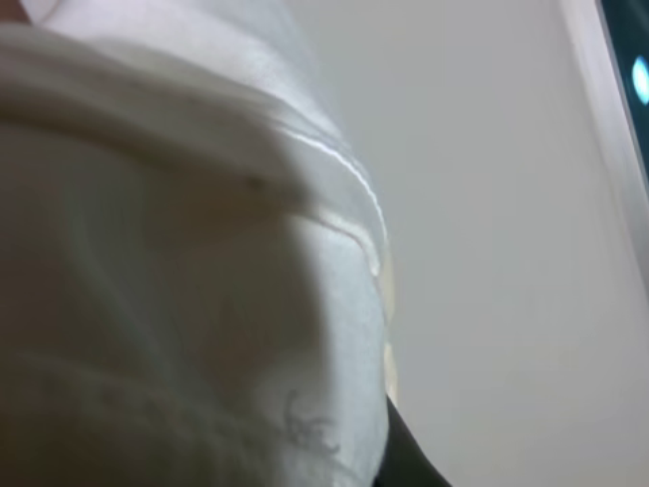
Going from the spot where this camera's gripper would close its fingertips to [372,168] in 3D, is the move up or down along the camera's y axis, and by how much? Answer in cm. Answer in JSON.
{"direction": "up", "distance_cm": 8.8}

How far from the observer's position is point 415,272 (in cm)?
33.7

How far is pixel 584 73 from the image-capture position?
0.271 m

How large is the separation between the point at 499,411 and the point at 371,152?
0.770ft

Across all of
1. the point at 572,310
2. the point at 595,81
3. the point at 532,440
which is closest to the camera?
the point at 595,81

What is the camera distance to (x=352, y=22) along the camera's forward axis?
11.46 inches

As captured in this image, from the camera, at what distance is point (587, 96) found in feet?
0.906

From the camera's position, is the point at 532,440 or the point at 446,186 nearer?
the point at 446,186

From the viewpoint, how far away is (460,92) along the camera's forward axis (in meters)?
0.286

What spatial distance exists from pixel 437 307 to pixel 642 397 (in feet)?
0.545

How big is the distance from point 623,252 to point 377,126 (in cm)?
19.1

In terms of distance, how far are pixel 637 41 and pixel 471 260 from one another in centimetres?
17.7

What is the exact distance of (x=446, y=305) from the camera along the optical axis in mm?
339

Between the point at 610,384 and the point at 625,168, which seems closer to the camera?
the point at 625,168

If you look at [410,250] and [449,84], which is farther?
[410,250]

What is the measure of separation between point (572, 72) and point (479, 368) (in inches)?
8.76

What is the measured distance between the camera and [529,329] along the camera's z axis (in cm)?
32.7

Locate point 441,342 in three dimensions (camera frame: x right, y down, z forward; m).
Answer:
(0.093, 0.079, 0.351)

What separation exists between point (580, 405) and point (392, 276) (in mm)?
176

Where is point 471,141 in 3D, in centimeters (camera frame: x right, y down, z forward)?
(9.8, -6.8, 29.4)

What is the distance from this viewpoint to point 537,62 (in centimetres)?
27.4

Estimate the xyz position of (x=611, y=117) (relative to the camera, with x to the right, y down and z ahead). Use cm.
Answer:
(18.3, -8.1, 27.8)

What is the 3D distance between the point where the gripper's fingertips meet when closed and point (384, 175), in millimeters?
242

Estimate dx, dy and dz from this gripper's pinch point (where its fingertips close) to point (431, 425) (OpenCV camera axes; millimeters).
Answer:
(95, 125, 286)

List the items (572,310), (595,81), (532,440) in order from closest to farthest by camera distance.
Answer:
1. (595,81)
2. (572,310)
3. (532,440)

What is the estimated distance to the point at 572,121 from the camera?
28.2cm
